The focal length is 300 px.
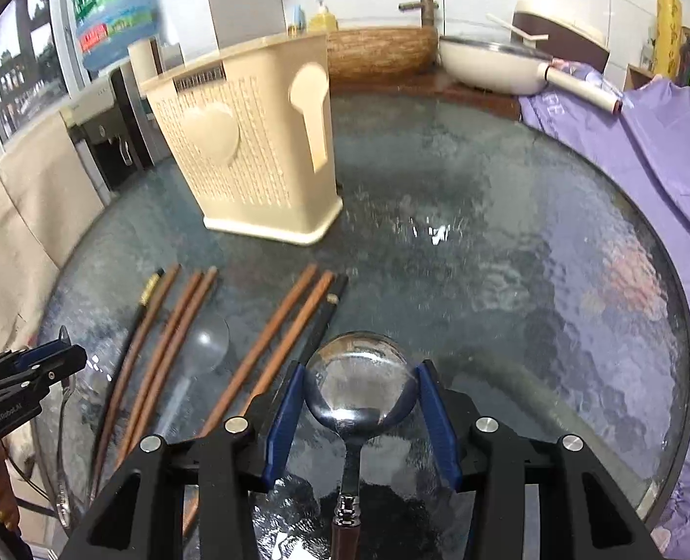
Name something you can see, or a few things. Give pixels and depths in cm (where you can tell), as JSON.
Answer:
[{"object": "purple floral cloth", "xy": [654, 159]}, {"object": "cream perforated utensil holder", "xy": [252, 155], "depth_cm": 18.9}, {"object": "round glass table", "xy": [532, 267]}, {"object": "clear plastic spoon", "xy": [203, 351]}, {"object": "white pan", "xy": [493, 66], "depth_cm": 45.8}, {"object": "brown-handled spoon", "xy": [363, 385], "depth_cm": 10.4}]

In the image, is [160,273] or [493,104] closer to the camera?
[160,273]

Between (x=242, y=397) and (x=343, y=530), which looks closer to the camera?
(x=343, y=530)

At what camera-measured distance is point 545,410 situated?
131 mm

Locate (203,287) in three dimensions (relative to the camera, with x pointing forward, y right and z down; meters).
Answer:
(0.213, -0.108, 0.005)

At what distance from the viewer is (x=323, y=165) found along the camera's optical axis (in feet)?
0.72

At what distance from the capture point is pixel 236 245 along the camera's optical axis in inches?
9.94

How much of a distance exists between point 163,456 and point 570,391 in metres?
0.20

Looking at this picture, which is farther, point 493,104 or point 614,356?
point 493,104

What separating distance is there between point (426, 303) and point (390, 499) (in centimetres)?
12.2

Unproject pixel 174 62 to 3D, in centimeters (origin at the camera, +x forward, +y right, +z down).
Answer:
(64.9, -54.6, -68.5)

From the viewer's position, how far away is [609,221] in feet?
0.75

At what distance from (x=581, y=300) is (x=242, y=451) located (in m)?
0.23

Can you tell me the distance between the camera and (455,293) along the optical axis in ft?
0.63

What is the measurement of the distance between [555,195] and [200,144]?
342 mm

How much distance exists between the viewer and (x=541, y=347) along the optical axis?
6.16 inches

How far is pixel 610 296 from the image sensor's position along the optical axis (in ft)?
0.56

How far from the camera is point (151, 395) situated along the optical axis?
0.16m
